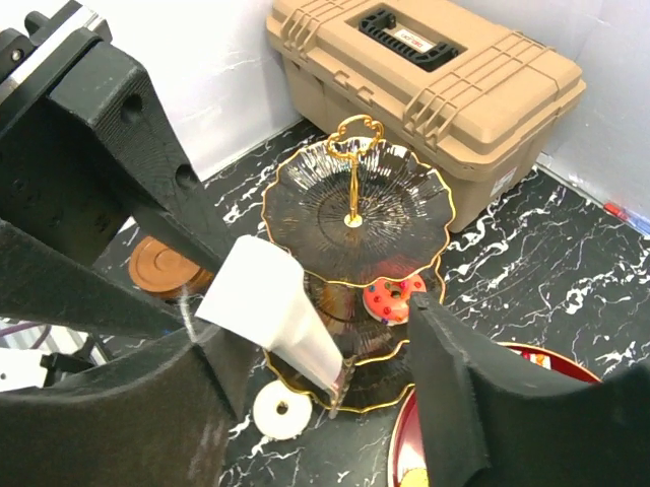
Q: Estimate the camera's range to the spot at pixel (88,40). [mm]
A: 115 mm.
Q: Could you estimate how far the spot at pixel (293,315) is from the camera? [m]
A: 0.125 m.
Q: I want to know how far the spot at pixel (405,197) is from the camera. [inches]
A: 16.1 in.
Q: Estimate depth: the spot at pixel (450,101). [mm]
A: 524 mm.
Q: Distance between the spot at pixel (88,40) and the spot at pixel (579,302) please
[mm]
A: 654 mm.
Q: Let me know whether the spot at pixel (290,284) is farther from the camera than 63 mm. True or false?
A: True.
